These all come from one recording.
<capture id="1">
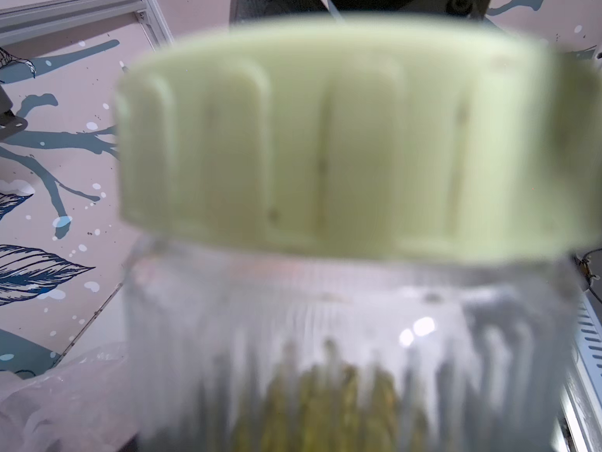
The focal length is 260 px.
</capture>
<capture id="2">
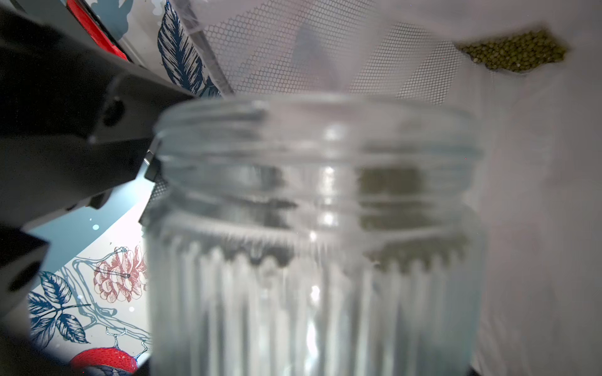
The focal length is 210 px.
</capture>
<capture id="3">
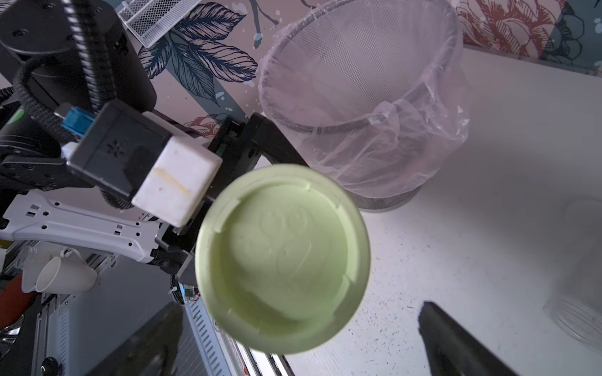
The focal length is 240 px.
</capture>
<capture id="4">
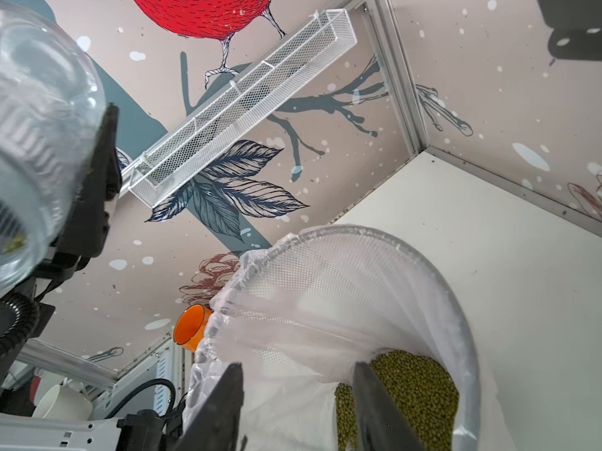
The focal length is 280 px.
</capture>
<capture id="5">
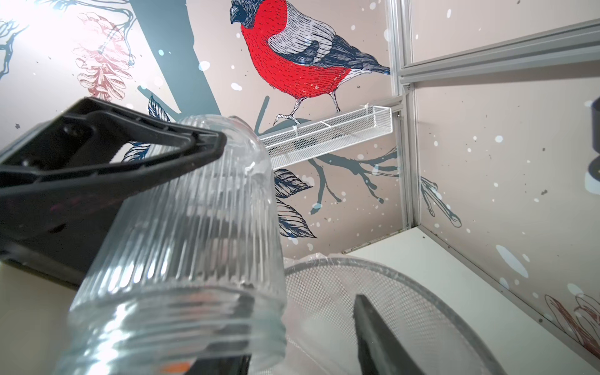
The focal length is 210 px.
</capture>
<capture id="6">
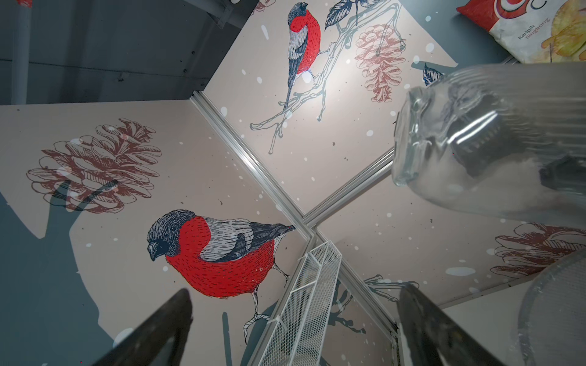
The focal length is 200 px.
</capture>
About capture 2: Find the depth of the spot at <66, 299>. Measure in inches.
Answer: 16.8
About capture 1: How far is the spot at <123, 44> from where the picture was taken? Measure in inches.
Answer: 24.3
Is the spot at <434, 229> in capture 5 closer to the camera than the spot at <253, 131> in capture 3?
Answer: no
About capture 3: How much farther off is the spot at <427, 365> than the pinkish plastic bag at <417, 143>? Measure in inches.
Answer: 3.5
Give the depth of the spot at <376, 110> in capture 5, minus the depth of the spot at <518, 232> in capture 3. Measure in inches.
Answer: 6.0
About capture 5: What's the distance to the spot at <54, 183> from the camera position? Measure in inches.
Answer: 2.9
